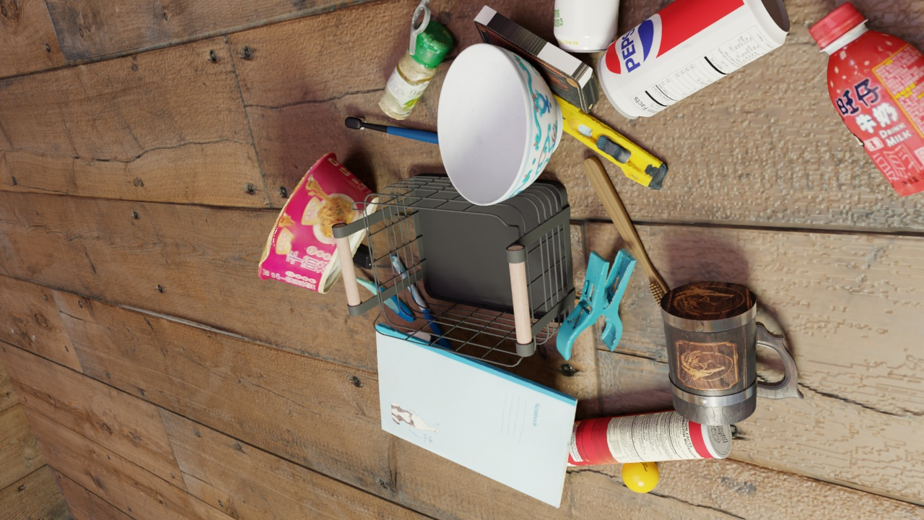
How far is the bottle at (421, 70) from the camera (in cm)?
71.1
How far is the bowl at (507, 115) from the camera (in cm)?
62.1
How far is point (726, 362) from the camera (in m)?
0.56
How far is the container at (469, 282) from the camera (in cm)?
71.5
